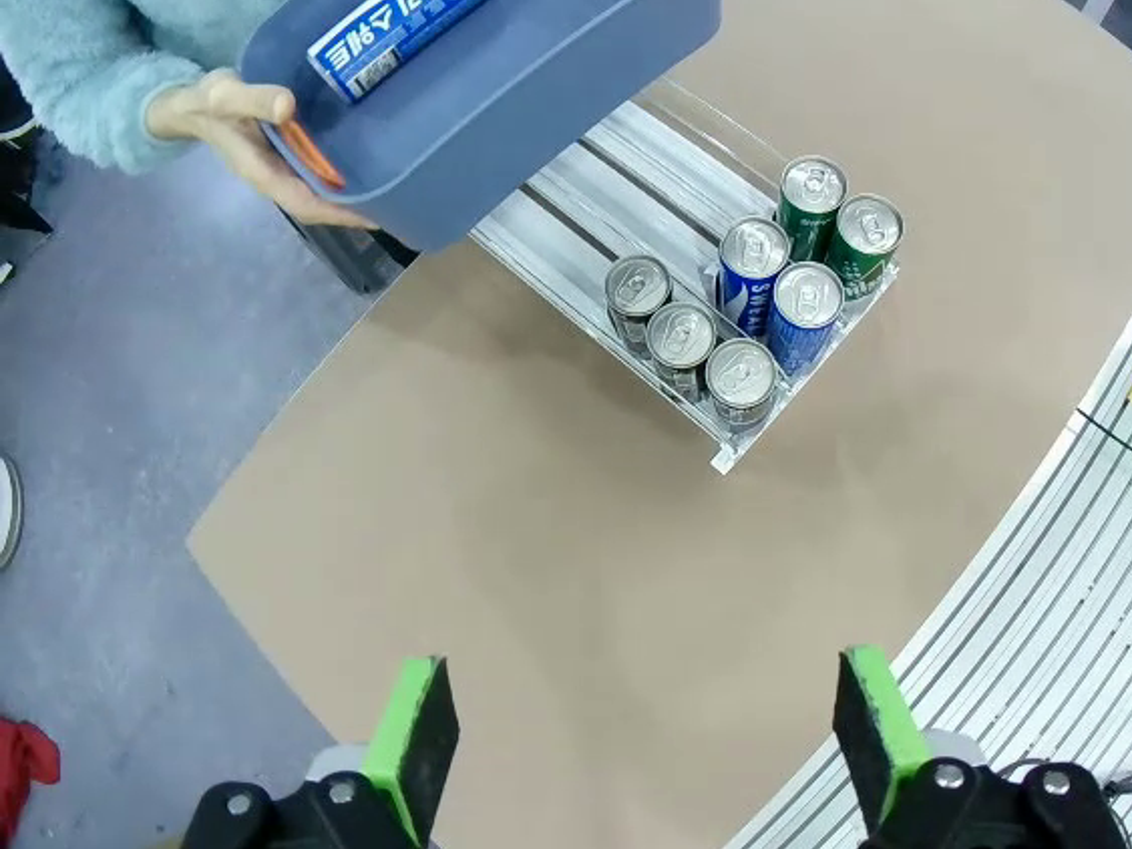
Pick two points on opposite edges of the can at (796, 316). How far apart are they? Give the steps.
Real span ≈ 4.6 cm
Edges: (774, 307), (832, 330)
Apparent span = √((832 - 774)² + (330 - 307)²) = 62 px
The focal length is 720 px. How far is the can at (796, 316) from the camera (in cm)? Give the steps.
Depth = focal length × real span / apparent span = 720 × 4.6 / 62 = 53.4 cm
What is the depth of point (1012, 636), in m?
0.699
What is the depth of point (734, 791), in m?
0.577
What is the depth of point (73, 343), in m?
1.723
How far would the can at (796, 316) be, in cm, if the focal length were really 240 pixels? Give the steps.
Depth = focal length × real span / apparent span = 240 × 4.6 / 62 = 17.8 cm
